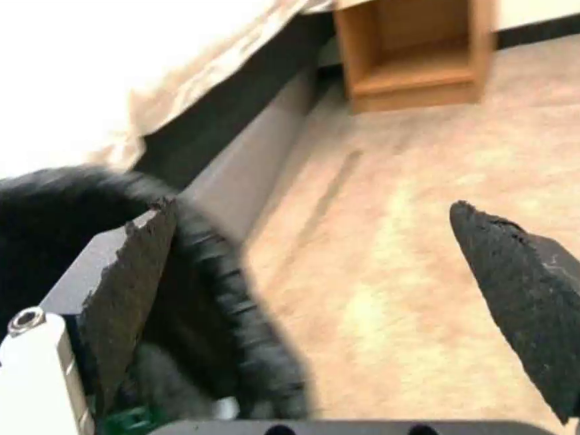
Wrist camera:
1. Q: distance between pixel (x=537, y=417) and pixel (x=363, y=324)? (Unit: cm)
Estimated: 24.7 centimetres.
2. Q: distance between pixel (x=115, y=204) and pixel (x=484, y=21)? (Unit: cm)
Estimated: 104.8 centimetres.
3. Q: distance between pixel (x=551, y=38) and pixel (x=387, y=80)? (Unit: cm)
Estimated: 51.1 centimetres.
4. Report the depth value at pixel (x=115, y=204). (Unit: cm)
Pixel (x=115, y=204) sits about 21.9 centimetres away.
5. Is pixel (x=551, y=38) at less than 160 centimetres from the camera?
yes
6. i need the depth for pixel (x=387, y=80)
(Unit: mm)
It's about 1082 millimetres away.
